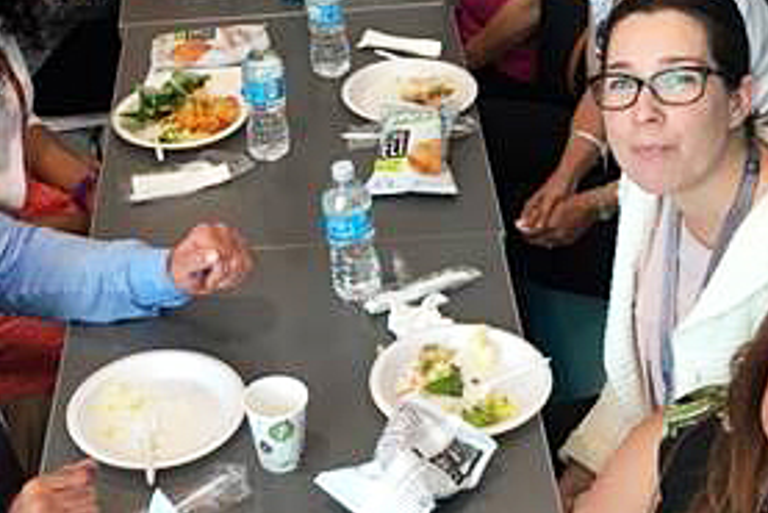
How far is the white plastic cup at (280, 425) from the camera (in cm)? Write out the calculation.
Edge pixels: (276, 374), (276, 475)
Physical size ≈ 12.1 cm
Size in the image = 475 - 374 = 101 px
Focal length ≈ 1350 px
Depth = focal length × physical size / size in the image = 1350 × 12.1 / 101 = 161.7 cm
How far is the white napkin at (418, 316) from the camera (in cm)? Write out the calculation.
Edge pixels: (386, 318), (447, 304)
Physical size ≈ 8.7 cm
Size in the image = √((447 - 386)² + (318 - 304)²) = 63 px
Depth = focal length × physical size / size in the image = 1350 × 8.7 / 63 = 186.4 cm
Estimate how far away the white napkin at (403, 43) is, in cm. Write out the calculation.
Edge pixels: (358, 39), (442, 53)
Physical size ≈ 16.6 cm
Size in the image = √((442 - 358)² + (53 - 39)²) = 85 px
Depth = focal length × physical size / size in the image = 1350 × 16.6 / 85 = 263.6 cm
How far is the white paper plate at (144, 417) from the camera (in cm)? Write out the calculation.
Edge pixels: (66, 407), (245, 407)
Physical size ≈ 23.4 cm
Size in the image = 245 - 66 = 179 px
Depth = focal length × physical size / size in the image = 1350 × 23.4 / 179 = 176.5 cm
